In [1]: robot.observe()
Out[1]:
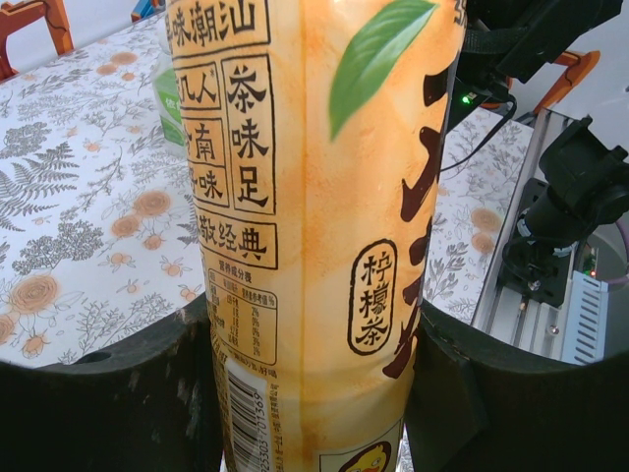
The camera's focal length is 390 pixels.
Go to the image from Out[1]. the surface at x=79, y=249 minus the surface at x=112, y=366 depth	336 mm
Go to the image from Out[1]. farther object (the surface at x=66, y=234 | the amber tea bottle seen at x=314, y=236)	the surface at x=66, y=234
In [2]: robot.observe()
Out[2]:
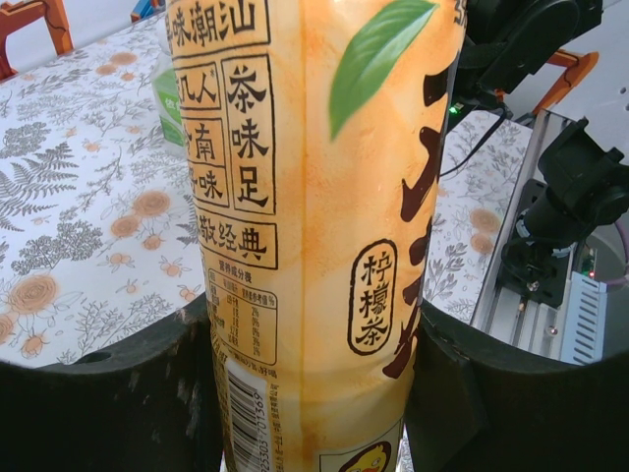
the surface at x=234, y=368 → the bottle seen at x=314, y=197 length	45 mm
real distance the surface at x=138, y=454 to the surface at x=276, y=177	53 mm
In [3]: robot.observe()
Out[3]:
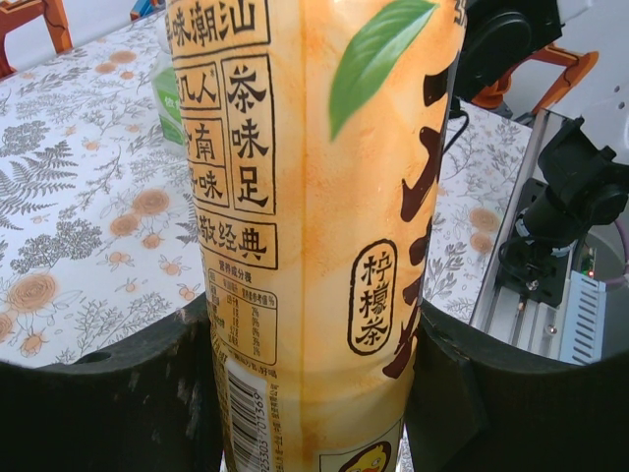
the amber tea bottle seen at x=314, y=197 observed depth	66 mm
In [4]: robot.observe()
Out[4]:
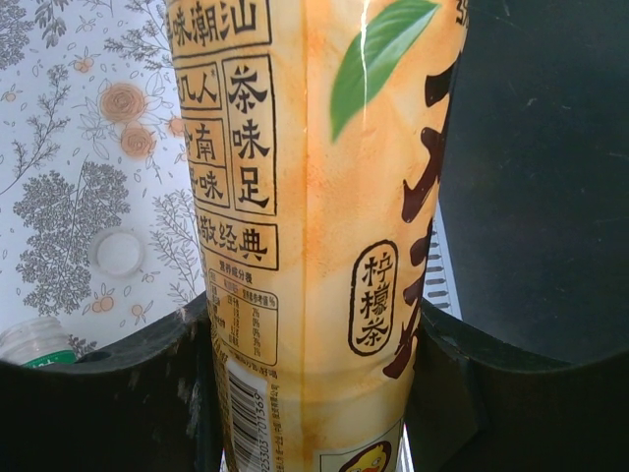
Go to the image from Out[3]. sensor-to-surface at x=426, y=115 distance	68 mm
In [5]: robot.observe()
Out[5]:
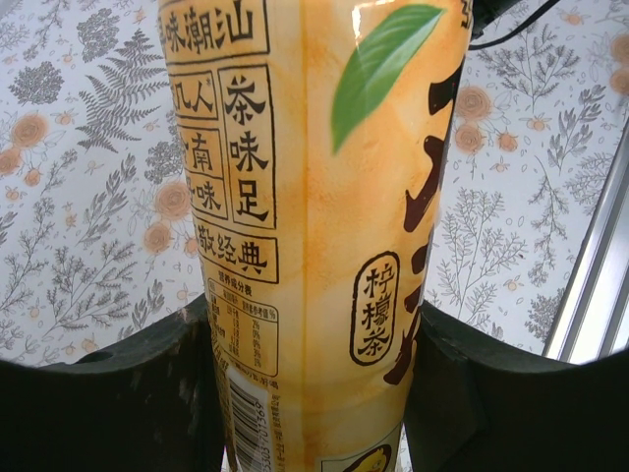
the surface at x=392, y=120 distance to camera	60 mm
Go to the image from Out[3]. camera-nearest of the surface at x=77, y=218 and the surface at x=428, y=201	the surface at x=428, y=201
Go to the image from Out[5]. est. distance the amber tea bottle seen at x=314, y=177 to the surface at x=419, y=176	20 mm
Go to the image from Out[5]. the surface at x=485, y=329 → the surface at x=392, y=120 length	339 mm
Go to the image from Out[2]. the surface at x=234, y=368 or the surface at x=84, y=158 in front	the surface at x=234, y=368
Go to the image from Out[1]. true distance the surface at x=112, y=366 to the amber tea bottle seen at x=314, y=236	40 mm
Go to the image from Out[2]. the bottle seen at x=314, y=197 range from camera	64 mm
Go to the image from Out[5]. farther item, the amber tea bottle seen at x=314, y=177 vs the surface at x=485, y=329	the surface at x=485, y=329
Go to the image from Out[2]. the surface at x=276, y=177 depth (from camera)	64 mm
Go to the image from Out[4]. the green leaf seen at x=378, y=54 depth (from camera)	57 mm
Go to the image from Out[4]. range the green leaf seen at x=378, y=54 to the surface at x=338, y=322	46 mm
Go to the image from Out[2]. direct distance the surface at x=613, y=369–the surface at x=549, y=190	455 mm
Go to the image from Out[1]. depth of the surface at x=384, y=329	79 mm
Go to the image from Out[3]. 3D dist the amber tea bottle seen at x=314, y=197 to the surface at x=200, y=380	58 mm
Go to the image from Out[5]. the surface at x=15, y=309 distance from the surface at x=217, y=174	425 mm
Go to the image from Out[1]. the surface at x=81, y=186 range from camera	450 mm
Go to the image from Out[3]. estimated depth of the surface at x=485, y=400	65 mm
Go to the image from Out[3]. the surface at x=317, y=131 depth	62 mm
